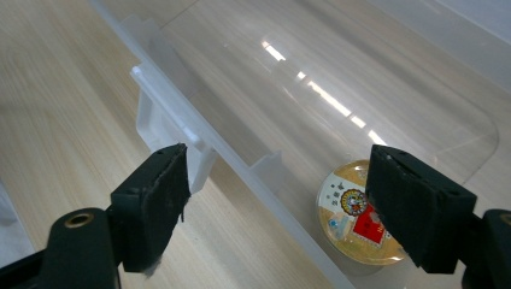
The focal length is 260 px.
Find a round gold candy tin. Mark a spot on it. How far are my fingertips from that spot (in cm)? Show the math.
Where the fingertips would meet: at (275, 159), depth: about 11.2 cm
Round gold candy tin: at (359, 237), depth: about 16.7 cm
Ahead = object depth - fingertip depth = 16.7 - 11.2 = 5.5 cm
Right of the fingertips: about 5.8 cm
Down from the fingertips: about 5.3 cm
Distance = sqrt(ahead^2 + right^2 + down^2) = sqrt(5.5^2 + 5.8^2 + 5.3^2) = 9.6 cm
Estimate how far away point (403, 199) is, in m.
0.078
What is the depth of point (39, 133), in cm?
25.8
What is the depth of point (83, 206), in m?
0.227
